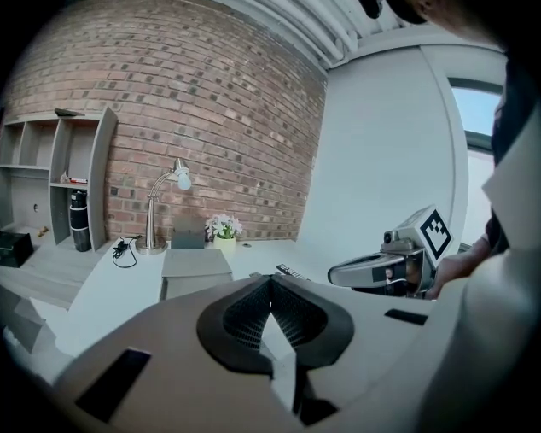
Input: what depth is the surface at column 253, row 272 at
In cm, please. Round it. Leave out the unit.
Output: 54
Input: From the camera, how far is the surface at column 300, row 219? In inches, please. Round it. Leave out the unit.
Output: 47
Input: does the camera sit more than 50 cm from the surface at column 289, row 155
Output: Yep.
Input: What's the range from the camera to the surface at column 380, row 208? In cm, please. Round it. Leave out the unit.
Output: 73
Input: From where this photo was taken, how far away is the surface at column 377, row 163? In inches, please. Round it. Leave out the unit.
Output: 29
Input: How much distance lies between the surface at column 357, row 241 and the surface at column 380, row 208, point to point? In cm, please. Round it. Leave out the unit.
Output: 28
